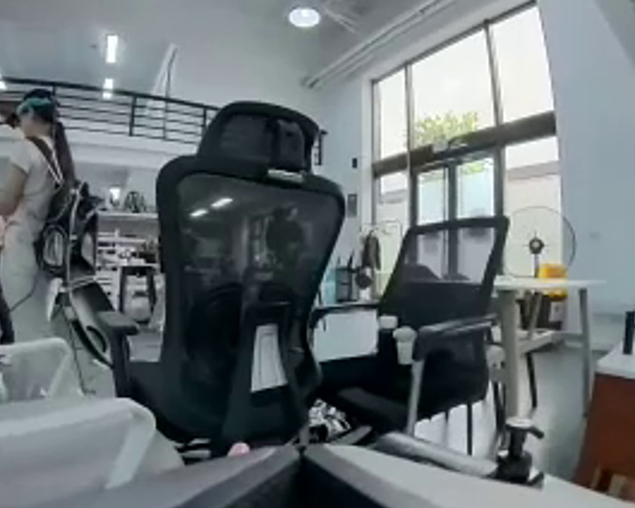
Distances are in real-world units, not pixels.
<question>From point (614,188), how far is point (434,51)?</question>
<answer>314 cm</answer>
<question>From point (44,425), how far is point (621,315)?</question>
<answer>418 cm</answer>
<question>From point (446,70), how far is point (82,32)?</question>
<answer>531 cm</answer>
<question>What's the depth to point (420,58)?</question>
<answer>503 cm</answer>
